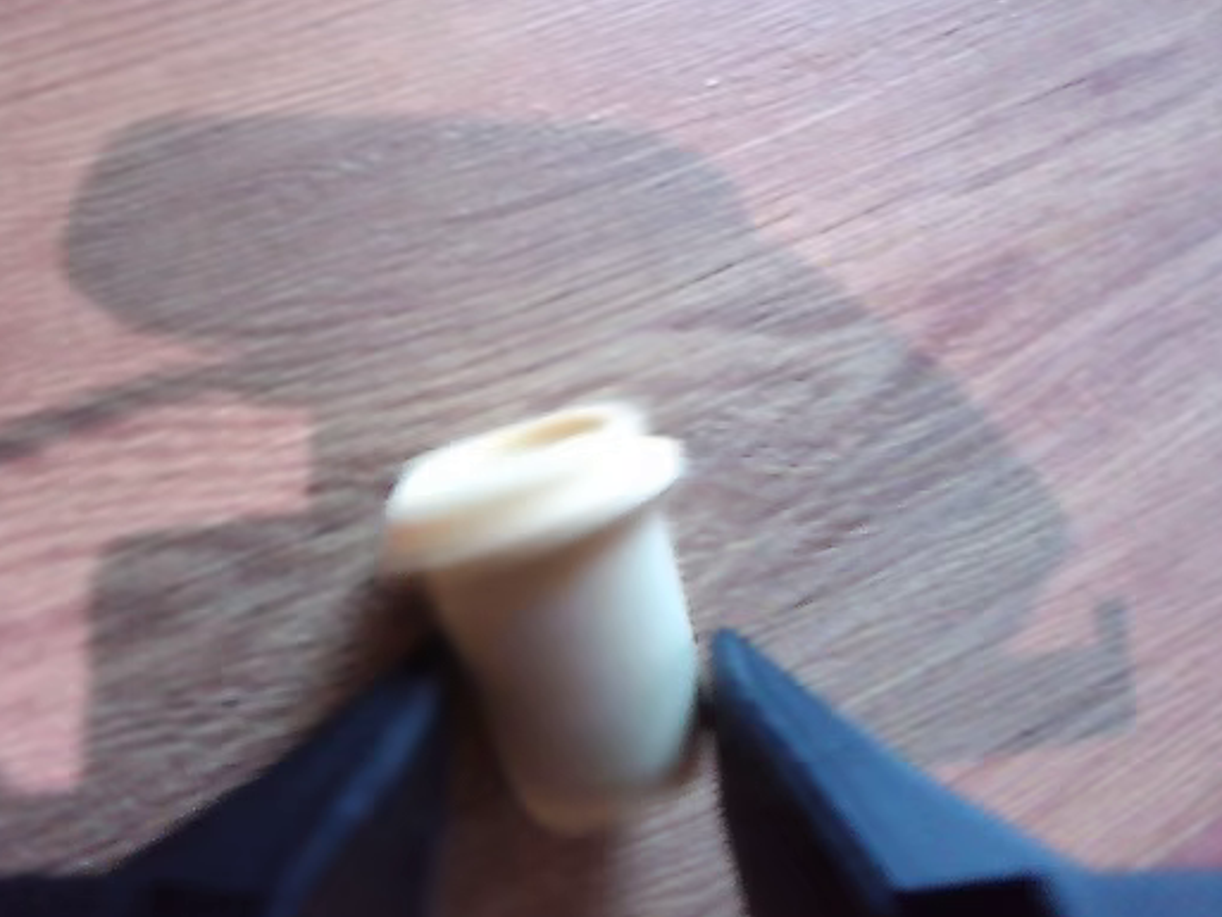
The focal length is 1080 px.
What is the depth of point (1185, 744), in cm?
16.9
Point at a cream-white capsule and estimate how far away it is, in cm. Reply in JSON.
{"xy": [534, 527], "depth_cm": 11.1}
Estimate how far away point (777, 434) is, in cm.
16.1
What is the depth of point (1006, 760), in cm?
16.1
